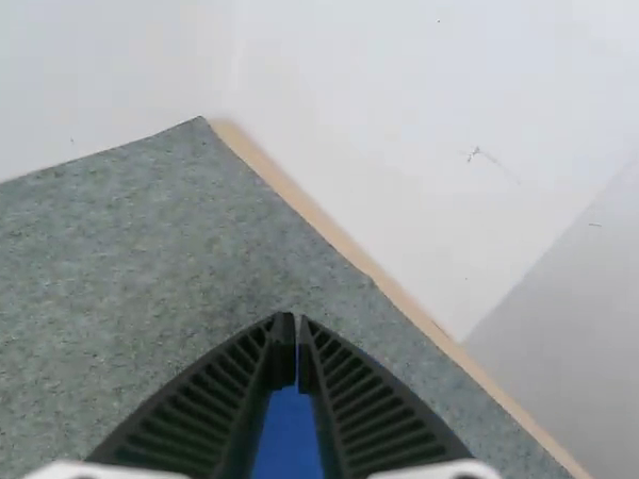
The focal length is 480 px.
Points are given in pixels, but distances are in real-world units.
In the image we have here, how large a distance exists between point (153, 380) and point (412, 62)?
33.8cm

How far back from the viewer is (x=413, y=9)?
38.6cm

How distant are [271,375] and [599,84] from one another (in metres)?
0.309

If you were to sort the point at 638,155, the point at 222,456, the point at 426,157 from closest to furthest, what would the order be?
the point at 222,456 → the point at 638,155 → the point at 426,157

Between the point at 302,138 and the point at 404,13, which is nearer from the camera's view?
the point at 404,13

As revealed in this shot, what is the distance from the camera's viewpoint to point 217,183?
1.772ft

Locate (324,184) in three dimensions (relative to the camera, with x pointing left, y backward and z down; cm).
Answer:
(-0.5, -54.9, -6.3)

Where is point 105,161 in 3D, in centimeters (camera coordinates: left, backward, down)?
(22.9, -52.3, -8.4)

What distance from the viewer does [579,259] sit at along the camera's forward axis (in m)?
0.371

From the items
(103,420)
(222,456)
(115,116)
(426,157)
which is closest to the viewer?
(222,456)

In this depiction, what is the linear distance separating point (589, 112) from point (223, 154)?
38.6 centimetres

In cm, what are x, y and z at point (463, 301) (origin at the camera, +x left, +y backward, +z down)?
(-14.2, -47.1, 6.1)

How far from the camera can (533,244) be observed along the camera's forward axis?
0.394m

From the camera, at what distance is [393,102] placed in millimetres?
436

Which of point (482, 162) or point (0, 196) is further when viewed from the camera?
point (0, 196)

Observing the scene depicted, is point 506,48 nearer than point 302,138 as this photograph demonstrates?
Yes

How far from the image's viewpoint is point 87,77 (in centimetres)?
46.5

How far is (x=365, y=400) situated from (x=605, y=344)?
1.217ft

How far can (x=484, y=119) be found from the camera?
1.252 feet

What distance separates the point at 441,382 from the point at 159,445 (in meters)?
0.406

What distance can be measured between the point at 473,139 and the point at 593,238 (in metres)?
0.119

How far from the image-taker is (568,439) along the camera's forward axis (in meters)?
0.457

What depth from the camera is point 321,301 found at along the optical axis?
47.4cm
